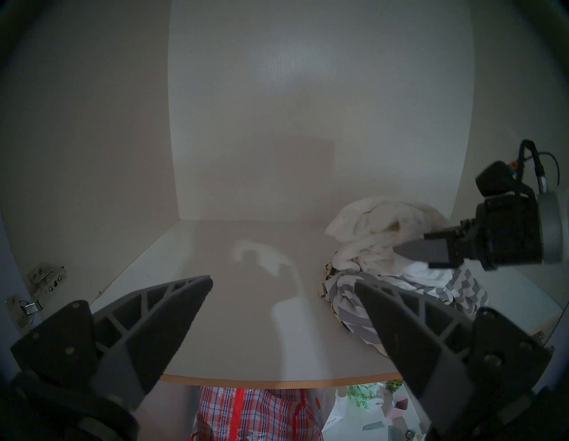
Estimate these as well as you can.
* **farther object (pixel (341,25) | pixel (123,91)):** Pixel (341,25)
* **est. distance pixel (312,41) to pixel (350,39):** 11 cm
* **pixel (312,41) depth from viewpoint:** 53 cm
* **distance camera to pixel (195,375):** 23 cm
